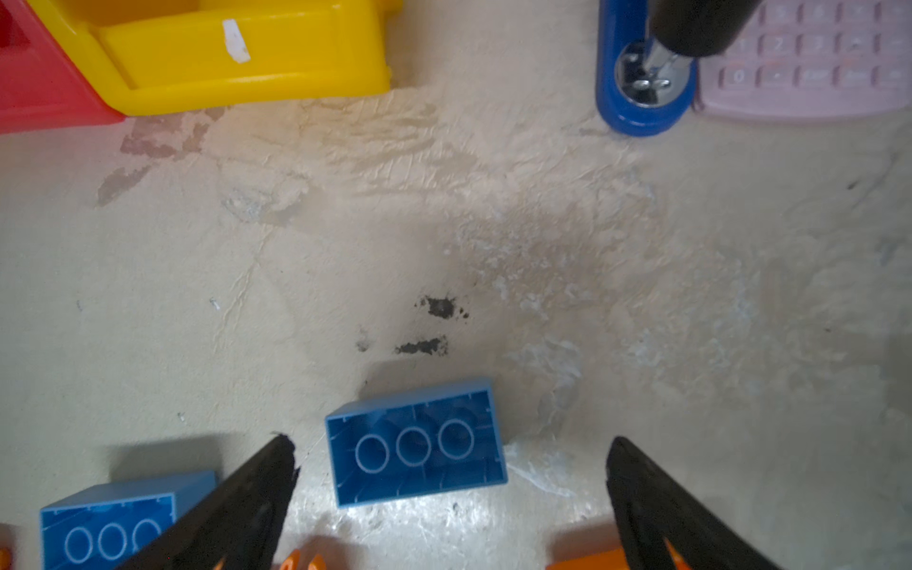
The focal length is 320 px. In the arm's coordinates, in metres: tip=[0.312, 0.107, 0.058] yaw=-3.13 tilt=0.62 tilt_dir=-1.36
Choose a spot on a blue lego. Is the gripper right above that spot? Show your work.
Blue lego: pixel (416, 442)
Spot straight below the gripper: (458, 431)
Error right in the image ~ -0.018 m
Error up in the image ~ -0.006 m
Image right, in the arm's axes = (cos(yaw), sin(yaw)) = (cos(-3.13), sin(-3.13)) = (-1.000, -0.012)
Image up, in the arm's axes = (-sin(yaw), cos(yaw)) = (0.012, -1.000)
Move = error right * image right + error up * image up = -0.018 * (-1.000, -0.012) + (-0.006) * (0.012, -1.000) = (0.018, 0.006) m
New position = tip + move = (0.312, 0.107) + (0.018, 0.006) = (0.330, 0.113) m
Distance to move = sqrt(0.018**2 + 0.006**2) = 0.019 m
Lined up (within 0.02 m)? 0.019 < 0.02, so yes
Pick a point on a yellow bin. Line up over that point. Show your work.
Yellow bin: pixel (166, 56)
Spot straight below the gripper: (458, 431)
Error right in the image ~ -0.106 m
Error up in the image ~ 0.133 m
Image right, in the arm's axes = (cos(yaw), sin(yaw)) = (cos(-3.13), sin(-3.13)) = (-1.000, -0.012)
Image up, in the arm's axes = (-sin(yaw), cos(yaw)) = (0.012, -1.000)
Move = error right * image right + error up * image up = -0.106 * (-1.000, -0.012) + 0.133 * (0.012, -1.000) = (0.108, -0.132) m
New position = tip + move = (0.312, 0.107) + (0.108, -0.132) = (0.420, -0.025) m
Distance to move = sqrt(0.108**2 + (-0.132)**2) = 0.171 m
Lined up already (within 0.02 m)? 0.171 >= 0.02, so no
